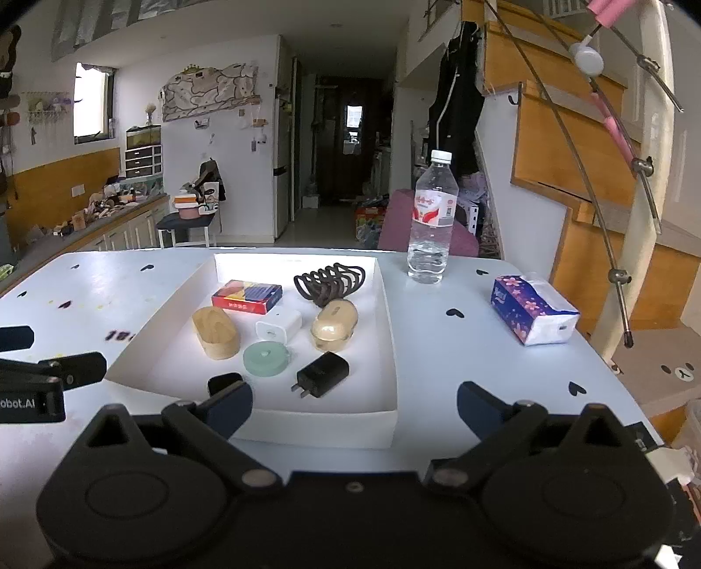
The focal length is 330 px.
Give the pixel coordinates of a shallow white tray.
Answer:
(390,342)

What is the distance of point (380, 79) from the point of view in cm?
364.6

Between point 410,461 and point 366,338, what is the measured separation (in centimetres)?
17.9

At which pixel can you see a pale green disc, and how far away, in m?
[266,359], 0.333 m

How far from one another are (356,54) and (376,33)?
0.73 metres

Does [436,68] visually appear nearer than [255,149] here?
Yes

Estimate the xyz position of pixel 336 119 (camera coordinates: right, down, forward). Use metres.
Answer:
(-0.306, -2.512, 3.939)

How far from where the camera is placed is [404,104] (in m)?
2.35

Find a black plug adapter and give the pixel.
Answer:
[323, 373]

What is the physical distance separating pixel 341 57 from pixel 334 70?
64.2 cm

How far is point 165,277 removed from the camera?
528 millimetres

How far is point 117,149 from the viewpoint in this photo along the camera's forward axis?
2287 millimetres

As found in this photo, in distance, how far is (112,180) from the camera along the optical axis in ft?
7.54

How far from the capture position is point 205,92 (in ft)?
7.19

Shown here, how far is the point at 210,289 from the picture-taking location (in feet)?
1.59

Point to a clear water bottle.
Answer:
(432, 219)

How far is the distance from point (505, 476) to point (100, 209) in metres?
2.90

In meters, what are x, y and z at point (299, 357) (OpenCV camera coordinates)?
(-0.067, 0.061, 0.359)

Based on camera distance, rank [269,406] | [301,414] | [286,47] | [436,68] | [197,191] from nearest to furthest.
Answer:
[301,414] < [269,406] < [436,68] < [197,191] < [286,47]

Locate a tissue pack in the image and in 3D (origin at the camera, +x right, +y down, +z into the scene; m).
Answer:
(532,309), at (0.227, 0.007, 0.383)

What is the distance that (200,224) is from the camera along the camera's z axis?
6.846 feet

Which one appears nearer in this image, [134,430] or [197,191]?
[134,430]
